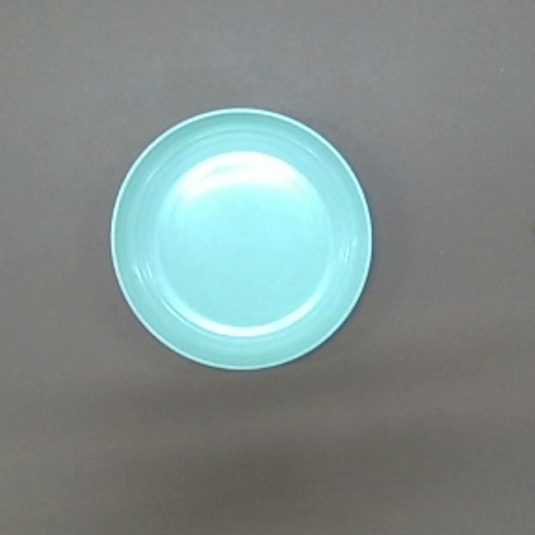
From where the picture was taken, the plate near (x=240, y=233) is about 563 mm away.
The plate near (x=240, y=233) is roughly 196 mm across.
